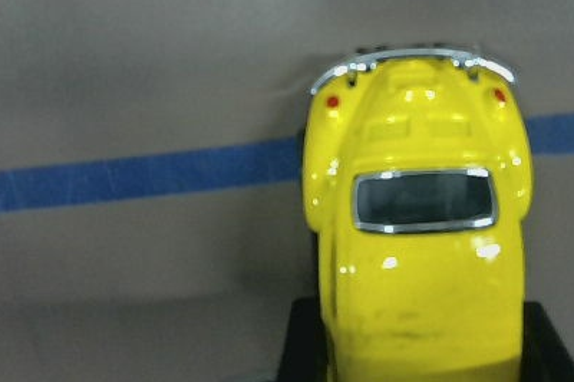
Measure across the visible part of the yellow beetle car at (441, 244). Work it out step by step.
Actual size ≈ 4.0 cm
Edge pixels: (319, 244), (521, 244)
Apparent size = 521 - 319 = 202 px
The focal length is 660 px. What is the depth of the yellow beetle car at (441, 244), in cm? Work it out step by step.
Depth = focal length * actual size / apparent size = 660 * 4.0 / 202 = 13.1 cm
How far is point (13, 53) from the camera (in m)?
0.146
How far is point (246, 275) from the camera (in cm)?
16.5
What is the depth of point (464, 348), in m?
0.128
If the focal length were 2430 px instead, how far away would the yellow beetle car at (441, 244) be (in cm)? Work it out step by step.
Depth = focal length * actual size / apparent size = 2430 * 4.0 / 202 = 48.1 cm
